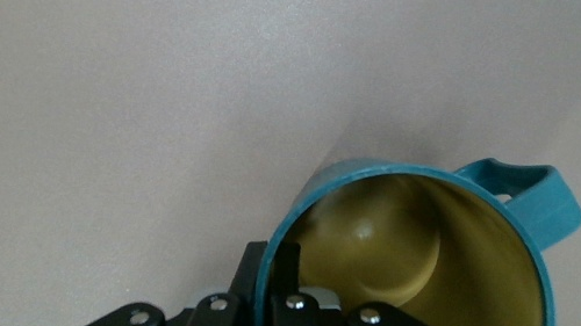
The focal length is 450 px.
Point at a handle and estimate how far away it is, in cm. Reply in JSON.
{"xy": [544, 205], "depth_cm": 14.5}
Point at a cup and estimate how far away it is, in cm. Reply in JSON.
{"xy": [438, 244], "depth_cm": 19.8}
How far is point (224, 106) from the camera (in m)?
0.218
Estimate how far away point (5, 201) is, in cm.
21.9
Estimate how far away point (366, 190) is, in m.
0.201
